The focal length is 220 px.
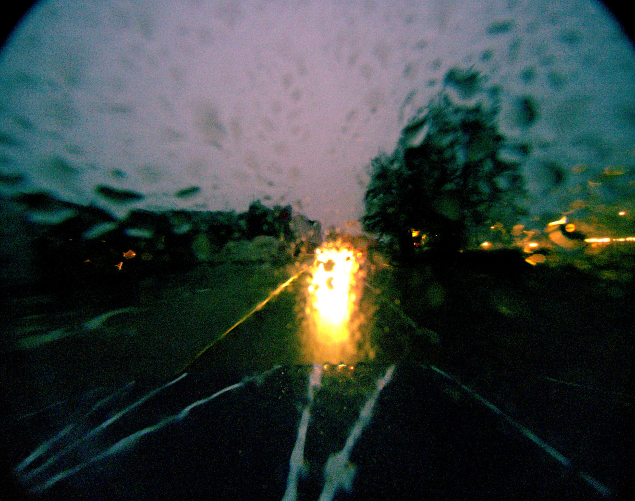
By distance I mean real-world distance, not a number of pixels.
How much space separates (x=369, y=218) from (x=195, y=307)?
2662 centimetres

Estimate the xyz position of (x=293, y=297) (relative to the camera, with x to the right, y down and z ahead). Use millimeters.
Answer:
(-909, 1626, 8080)

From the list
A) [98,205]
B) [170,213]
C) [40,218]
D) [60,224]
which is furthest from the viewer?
[170,213]

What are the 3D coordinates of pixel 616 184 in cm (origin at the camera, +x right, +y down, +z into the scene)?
(2241, -513, 1679)

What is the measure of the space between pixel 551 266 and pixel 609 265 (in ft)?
8.76

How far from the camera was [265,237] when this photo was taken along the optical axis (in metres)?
33.9

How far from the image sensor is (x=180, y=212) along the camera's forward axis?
126 feet

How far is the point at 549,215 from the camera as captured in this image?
67.2 feet

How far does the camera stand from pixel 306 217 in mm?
55609

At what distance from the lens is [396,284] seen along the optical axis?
10.9 metres

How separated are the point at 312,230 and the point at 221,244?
2527 centimetres

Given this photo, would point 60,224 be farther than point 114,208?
No

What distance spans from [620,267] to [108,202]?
2030 inches

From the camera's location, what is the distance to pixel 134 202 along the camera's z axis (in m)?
34.9

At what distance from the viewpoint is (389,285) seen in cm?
1016

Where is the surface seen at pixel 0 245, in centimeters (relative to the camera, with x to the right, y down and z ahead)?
(-1219, -29, 853)

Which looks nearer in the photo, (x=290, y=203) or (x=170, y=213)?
(x=290, y=203)

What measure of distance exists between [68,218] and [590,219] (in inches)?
1432

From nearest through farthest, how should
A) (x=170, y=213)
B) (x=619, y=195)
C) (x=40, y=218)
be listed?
(x=40, y=218) < (x=619, y=195) < (x=170, y=213)

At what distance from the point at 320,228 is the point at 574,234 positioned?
58.1 m

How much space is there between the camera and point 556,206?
2106 cm

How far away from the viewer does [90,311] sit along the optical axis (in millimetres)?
6089

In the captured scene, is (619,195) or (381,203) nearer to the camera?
(619,195)
